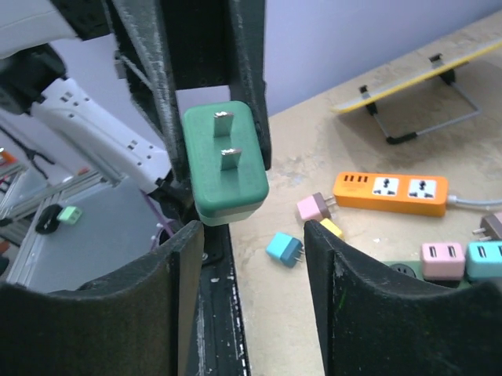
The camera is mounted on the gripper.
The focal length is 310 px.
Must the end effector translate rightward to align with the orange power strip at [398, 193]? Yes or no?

Yes.

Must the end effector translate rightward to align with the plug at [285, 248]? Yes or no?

Yes.

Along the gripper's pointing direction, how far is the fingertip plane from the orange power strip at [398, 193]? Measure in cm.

19.7 centimetres along the approach axis.

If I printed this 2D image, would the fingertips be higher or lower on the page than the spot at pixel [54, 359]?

In the 2D image, the fingertips appear higher than the spot at pixel [54, 359].

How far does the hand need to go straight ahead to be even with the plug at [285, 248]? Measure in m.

Still 0.146 metres.

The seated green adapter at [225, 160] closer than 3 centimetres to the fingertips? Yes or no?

No.

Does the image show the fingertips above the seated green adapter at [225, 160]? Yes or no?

No.

